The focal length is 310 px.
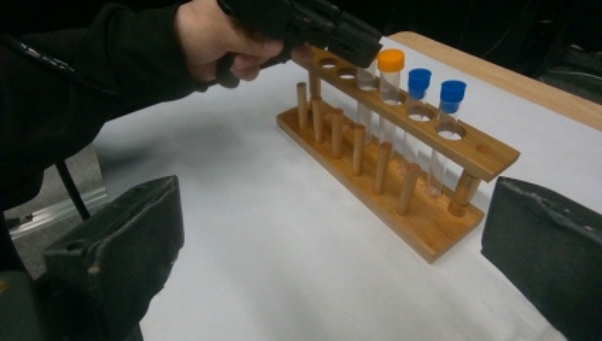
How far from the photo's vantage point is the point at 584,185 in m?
0.299

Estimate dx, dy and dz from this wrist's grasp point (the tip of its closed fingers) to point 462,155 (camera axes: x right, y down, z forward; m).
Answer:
(0.105, -0.017, 0.105)

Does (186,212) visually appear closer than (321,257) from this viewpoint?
No

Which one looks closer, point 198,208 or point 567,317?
point 567,317

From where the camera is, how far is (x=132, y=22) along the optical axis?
0.253m

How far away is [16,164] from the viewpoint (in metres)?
0.260

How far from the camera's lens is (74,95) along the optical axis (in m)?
0.263

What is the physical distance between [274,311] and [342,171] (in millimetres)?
145

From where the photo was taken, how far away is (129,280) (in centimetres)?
6.4

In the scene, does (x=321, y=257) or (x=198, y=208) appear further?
(x=198, y=208)

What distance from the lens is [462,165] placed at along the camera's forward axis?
221mm

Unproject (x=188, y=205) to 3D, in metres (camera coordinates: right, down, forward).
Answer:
(-0.114, 0.036, 0.312)

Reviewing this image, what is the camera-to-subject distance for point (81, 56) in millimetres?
254

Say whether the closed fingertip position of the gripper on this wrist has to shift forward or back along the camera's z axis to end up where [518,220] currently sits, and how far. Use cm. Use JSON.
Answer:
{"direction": "back", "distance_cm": 3.8}

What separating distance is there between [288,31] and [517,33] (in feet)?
4.868

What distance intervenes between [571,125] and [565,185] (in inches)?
4.30

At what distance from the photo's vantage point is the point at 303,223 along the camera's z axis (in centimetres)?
28.7

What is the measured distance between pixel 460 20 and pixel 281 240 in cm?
148.3

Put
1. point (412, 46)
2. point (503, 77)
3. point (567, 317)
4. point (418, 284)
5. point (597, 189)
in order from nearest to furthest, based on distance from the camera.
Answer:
point (567, 317), point (418, 284), point (597, 189), point (503, 77), point (412, 46)

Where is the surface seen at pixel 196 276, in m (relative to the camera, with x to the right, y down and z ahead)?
(-0.086, 0.089, 0.256)

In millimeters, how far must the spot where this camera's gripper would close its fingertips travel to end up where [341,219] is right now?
183

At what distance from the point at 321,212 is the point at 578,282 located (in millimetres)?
237

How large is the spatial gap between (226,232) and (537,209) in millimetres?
253

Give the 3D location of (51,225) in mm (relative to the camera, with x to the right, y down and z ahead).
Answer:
(-900, 200, 1109)

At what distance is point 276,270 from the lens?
255 mm

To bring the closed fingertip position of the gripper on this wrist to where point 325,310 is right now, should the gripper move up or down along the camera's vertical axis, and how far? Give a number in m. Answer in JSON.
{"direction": "down", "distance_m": 0.099}

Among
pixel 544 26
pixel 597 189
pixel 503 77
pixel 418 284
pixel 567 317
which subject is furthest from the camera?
pixel 544 26
